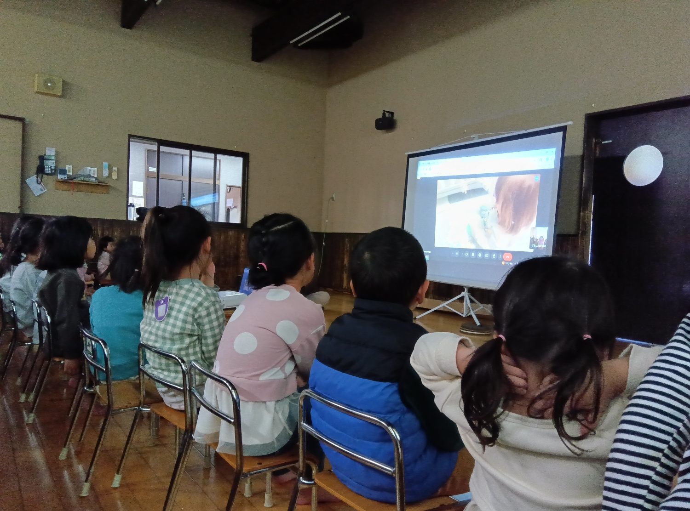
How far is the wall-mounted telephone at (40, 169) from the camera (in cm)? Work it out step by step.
Edges: (42, 155), (38, 184)
Actual span across the line of sight ≈ 27.5 cm
Span in the image = √((42 − 38)² + (184 − 155)²) = 29 px
Focal length ≈ 460 px
Depth = focal length × actual span ÷ span in the image = 460 × 27.5 ÷ 29 = 436.2 cm
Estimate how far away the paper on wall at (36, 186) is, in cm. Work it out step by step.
Edges: (30, 177), (41, 193)
Actual span across the line of sight ≈ 19.0 cm
Span in the image = √((41 − 30)² + (193 − 177)²) = 19 px
Depth = focal length × actual span ÷ span in the image = 460 × 19.0 ÷ 19 = 460.0 cm
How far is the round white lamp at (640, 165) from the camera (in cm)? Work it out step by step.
Edges: (642, 145), (642, 186)
Actual span across the line of sight ≈ 26.7 cm
Span in the image = 186 − 145 = 41 px
Depth = focal length × actual span ÷ span in the image = 460 × 26.7 ÷ 41 = 299.6 cm
